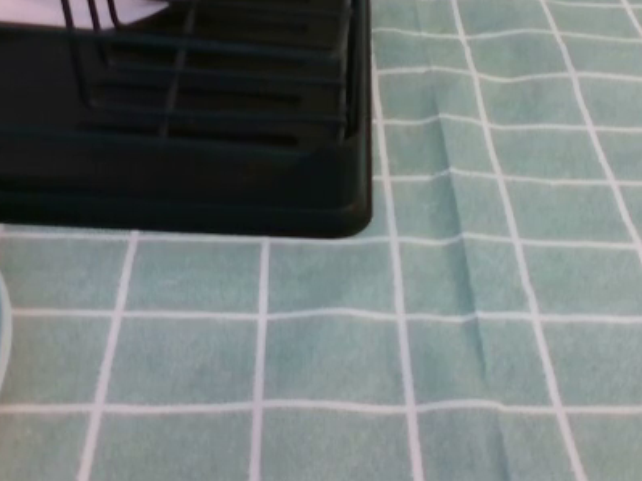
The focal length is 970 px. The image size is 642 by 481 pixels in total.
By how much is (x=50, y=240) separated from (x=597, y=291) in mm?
209

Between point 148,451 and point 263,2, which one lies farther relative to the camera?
point 263,2

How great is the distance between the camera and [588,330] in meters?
0.355

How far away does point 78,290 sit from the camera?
1.164 feet

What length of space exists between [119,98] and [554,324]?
20.6 cm

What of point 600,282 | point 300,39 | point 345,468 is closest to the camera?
point 345,468

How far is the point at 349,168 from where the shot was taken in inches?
14.67

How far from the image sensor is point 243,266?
369 millimetres

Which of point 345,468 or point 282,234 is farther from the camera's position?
point 282,234

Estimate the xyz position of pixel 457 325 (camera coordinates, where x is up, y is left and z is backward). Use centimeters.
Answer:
(-3.1, -5.0, -35.2)

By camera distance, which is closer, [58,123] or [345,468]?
[345,468]

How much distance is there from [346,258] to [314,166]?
38mm

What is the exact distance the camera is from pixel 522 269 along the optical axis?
377 mm

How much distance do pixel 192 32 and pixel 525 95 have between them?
6.51 inches

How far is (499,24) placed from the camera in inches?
20.76

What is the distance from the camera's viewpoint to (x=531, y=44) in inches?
20.24

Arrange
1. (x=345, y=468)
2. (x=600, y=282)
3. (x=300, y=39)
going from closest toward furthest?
(x=345, y=468), (x=600, y=282), (x=300, y=39)

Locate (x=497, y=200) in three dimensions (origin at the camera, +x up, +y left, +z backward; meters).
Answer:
(0.017, -0.075, -0.409)

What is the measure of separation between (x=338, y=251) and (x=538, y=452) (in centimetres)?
11.1

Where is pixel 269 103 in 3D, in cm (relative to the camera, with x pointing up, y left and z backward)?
(6.1, 2.3, -42.9)

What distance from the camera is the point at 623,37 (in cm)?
52.6

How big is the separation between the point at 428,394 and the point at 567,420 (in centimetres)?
4.6

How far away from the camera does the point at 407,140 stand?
17.26 inches
